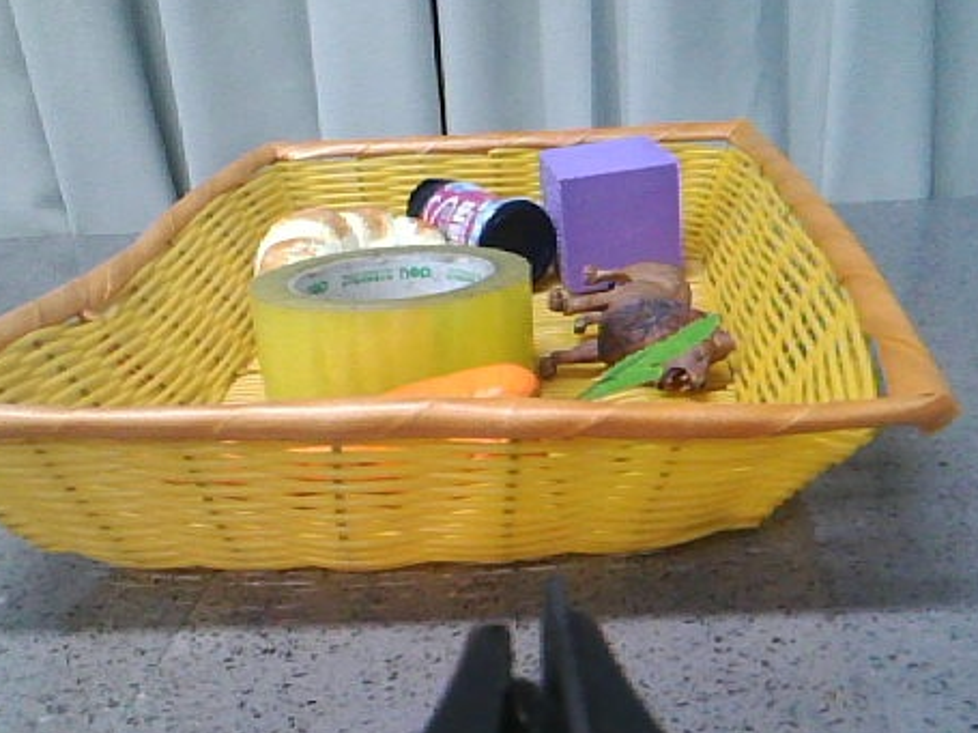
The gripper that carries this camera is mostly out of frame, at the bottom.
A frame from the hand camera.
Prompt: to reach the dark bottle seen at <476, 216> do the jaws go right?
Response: Nope

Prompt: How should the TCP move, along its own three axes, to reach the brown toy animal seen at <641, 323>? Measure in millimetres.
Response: 44 to the right, 43 down, 304 forward

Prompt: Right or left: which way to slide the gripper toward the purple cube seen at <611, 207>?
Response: right

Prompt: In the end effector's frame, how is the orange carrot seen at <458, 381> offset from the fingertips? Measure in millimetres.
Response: 22 to the left, 34 down, 209 forward

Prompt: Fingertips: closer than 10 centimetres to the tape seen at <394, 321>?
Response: Nope

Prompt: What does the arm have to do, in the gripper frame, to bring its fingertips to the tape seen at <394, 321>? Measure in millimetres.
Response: 47 to the left, 29 down, 258 forward

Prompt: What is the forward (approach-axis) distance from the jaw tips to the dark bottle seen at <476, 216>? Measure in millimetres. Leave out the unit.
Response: 430

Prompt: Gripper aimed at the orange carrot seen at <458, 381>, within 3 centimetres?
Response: Nope

